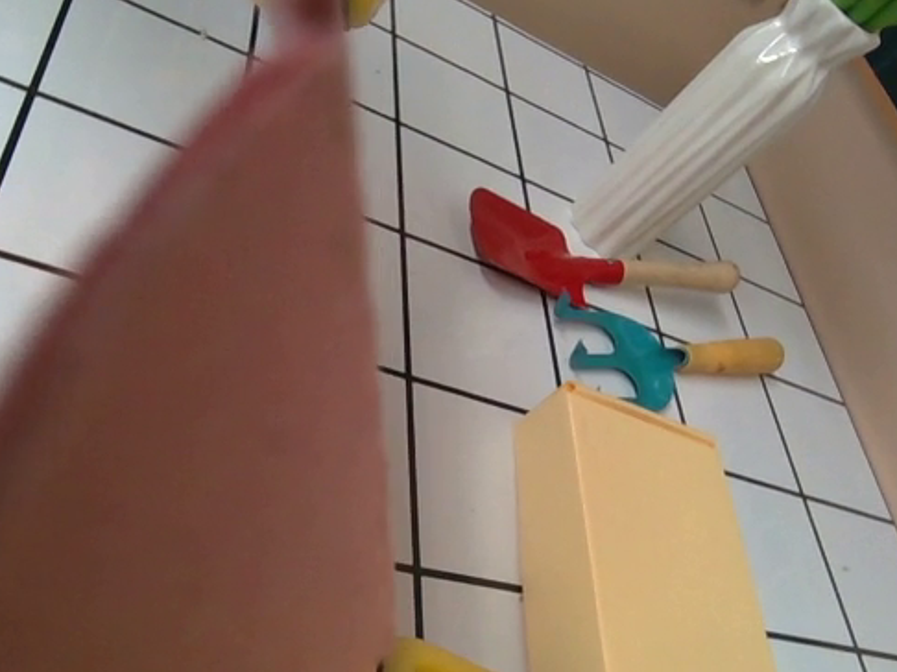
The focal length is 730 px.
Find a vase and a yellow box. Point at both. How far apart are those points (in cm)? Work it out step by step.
Vase: at (768, 72), depth: about 39.0 cm
Yellow box: at (646, 636), depth: about 29.4 cm
Difference across the image: about 29.5 cm
Depth difference = 39.0 - 29.4 = 9.6 cm
Distance = sqrt(difference across the image^2 + depth difference^2) = sqrt(29.5^2 + 9.6^2) = 31.0 cm
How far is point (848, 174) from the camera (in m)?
0.655
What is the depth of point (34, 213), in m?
0.306
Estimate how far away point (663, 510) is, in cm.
33.7
